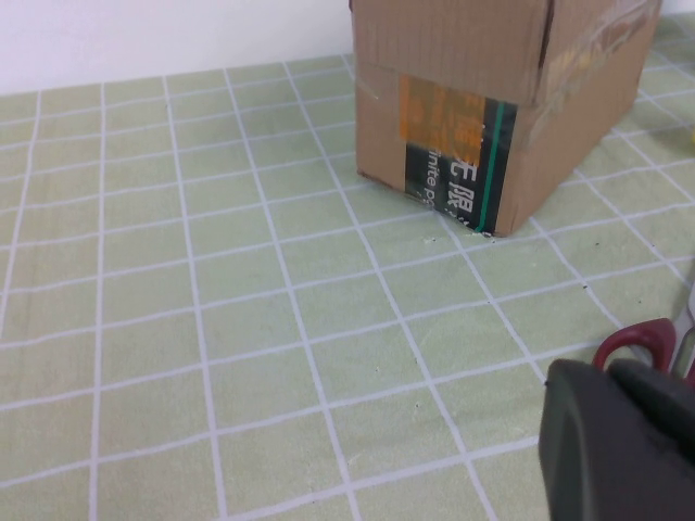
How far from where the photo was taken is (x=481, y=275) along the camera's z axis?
344mm

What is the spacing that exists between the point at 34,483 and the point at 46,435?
23 millimetres

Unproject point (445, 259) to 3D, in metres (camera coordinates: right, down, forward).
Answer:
(0.055, -0.008, 0.355)

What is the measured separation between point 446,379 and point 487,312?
48 mm

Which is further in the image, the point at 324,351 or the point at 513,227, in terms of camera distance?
the point at 513,227

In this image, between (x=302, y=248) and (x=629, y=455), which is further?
(x=302, y=248)

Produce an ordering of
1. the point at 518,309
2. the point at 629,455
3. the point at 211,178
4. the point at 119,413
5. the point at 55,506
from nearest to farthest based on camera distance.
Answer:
the point at 629,455, the point at 55,506, the point at 119,413, the point at 518,309, the point at 211,178

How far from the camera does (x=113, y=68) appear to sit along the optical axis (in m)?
0.533

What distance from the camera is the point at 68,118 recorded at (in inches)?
19.42

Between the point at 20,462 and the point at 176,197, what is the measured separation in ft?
0.623

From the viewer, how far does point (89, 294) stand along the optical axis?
1.137 feet

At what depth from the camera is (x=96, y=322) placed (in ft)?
1.084

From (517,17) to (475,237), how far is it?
4.80 inches

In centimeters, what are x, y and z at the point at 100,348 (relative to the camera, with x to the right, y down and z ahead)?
(-11.6, 3.5, 31.7)

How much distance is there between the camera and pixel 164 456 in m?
0.271

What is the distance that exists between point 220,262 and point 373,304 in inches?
3.55

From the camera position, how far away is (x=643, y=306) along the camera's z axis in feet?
1.056

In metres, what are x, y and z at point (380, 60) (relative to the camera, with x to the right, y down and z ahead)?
(0.019, -0.113, 0.346)

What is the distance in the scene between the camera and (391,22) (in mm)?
327

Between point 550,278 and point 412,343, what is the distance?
0.085 m

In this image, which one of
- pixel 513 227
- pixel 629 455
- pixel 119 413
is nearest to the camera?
pixel 629 455

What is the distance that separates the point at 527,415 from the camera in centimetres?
27.8

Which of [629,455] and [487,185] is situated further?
[487,185]
